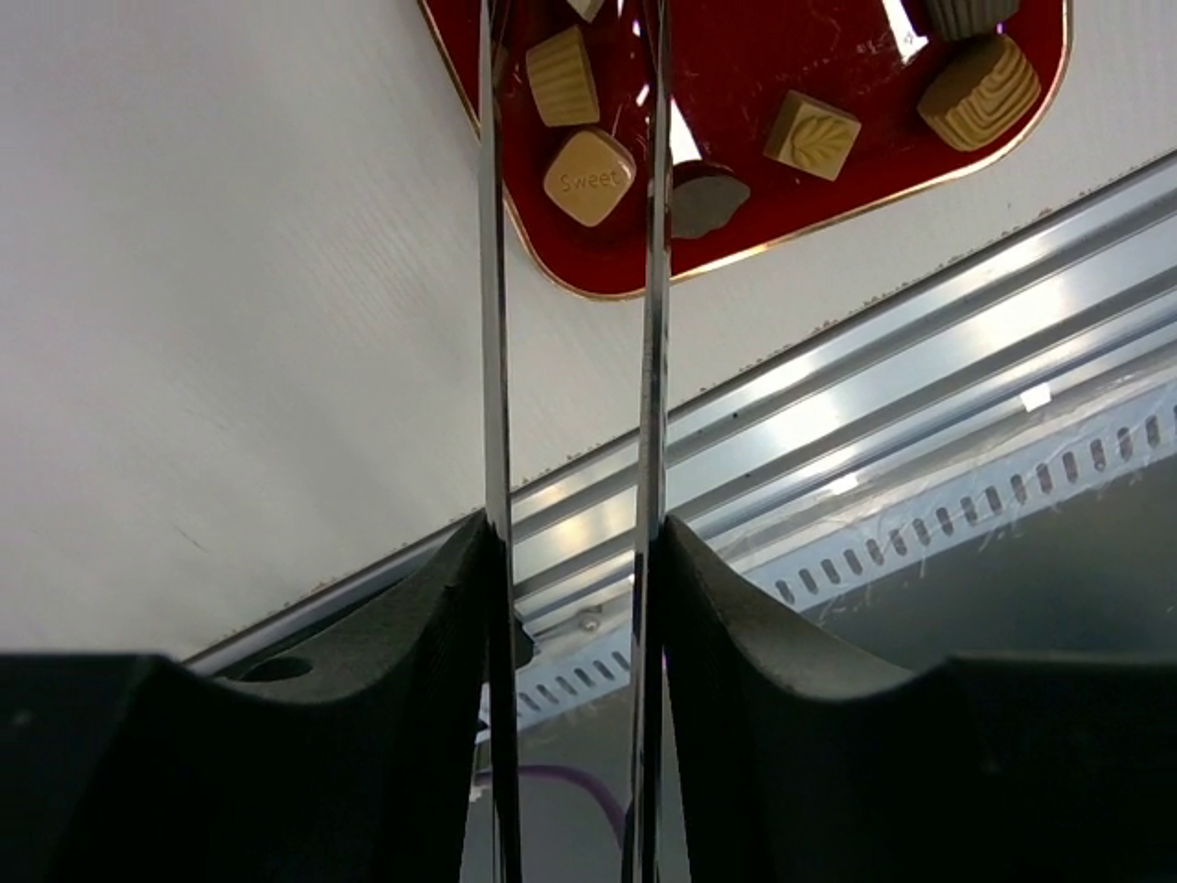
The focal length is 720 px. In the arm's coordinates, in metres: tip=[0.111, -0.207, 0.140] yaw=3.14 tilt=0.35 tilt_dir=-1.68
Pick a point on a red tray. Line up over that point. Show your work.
Red tray: pixel (832, 50)
Spot straight below the gripper: (563, 313)
Offset right in the picture ≈ 0.082 m
Offset up in the picture ≈ 0.085 m
Picture right, in the arm's axes = (cos(yaw), sin(yaw)) = (cos(3.14), sin(3.14)) = (-1.000, 0.002)
Picture up, in the arm's axes = (-sin(yaw), cos(yaw)) = (-0.002, -1.000)
Move = offset right · picture right + offset up · picture up = 0.082 · (-1.000, 0.002) + 0.085 · (-0.002, -1.000) = (-0.082, -0.085) m
New position = tip + move = (0.111, -0.207) + (-0.082, -0.085) = (0.029, -0.292) m
Length of the move = √((-0.082)² + (-0.085)²) = 0.118 m
Lined up to begin with (within 0.02 m)? 0.118 ≥ 0.02, so no
